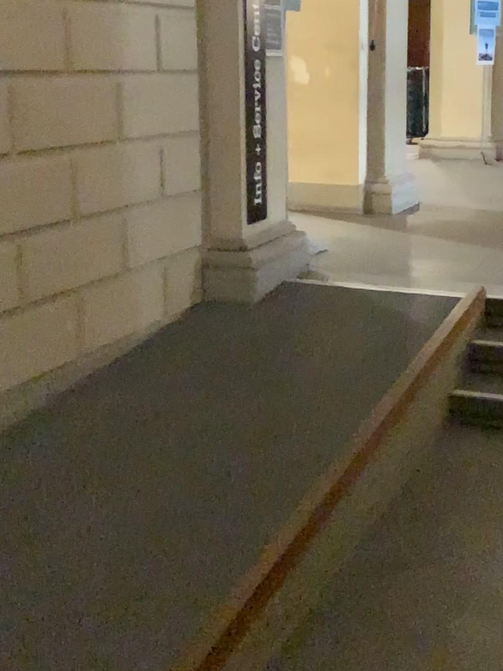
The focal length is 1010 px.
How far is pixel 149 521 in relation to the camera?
9.96 feet

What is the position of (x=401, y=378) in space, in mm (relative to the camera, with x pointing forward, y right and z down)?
(3726, 551, 159)

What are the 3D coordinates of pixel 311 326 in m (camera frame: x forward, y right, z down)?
(4.51, 0.27, -0.04)

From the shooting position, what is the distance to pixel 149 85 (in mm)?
4330

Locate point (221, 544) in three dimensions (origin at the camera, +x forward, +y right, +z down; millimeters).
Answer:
(2894, -81, 576)

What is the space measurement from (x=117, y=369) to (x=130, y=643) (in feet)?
5.77

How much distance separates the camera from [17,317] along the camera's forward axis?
12.1 ft

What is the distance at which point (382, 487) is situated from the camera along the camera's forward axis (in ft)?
11.4

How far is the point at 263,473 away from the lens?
10.7 ft

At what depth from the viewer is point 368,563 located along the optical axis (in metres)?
3.15

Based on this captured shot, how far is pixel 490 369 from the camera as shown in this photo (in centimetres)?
453

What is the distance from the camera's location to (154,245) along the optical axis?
451 cm

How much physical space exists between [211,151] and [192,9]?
0.68 meters

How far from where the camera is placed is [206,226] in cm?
492
